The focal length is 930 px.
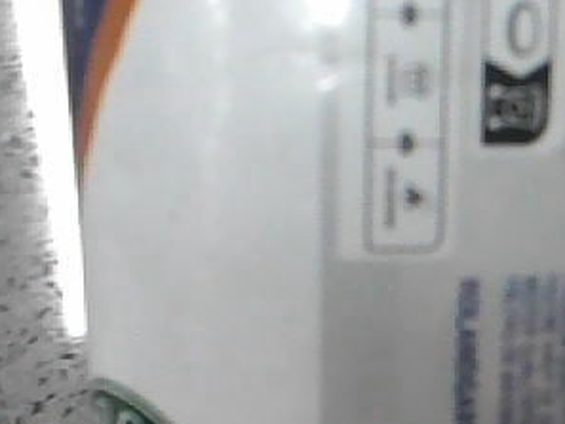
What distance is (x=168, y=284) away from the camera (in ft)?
0.28

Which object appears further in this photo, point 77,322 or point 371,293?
point 77,322

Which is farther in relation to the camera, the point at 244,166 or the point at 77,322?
the point at 77,322

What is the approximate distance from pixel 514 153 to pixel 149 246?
0.110 ft

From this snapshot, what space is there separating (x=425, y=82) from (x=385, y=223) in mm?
12

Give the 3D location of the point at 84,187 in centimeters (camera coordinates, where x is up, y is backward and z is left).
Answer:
(0.2, -9.0, 1.8)

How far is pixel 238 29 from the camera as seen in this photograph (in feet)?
0.26

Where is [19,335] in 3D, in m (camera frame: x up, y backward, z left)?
(-0.026, -0.200, 0.054)

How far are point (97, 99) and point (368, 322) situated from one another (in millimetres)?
31

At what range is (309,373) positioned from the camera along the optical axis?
0.08 meters

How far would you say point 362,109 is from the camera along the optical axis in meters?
0.08

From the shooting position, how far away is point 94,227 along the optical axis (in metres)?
0.09

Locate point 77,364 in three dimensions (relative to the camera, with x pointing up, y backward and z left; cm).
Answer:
(-3.2, -20.0, 4.3)

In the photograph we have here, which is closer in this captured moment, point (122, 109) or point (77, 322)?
point (122, 109)

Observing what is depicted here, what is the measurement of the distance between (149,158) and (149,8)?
0.01 meters

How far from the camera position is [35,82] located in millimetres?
199

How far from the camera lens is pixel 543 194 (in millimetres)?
82

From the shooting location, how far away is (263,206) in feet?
0.27

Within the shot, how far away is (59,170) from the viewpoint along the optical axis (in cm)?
19.9
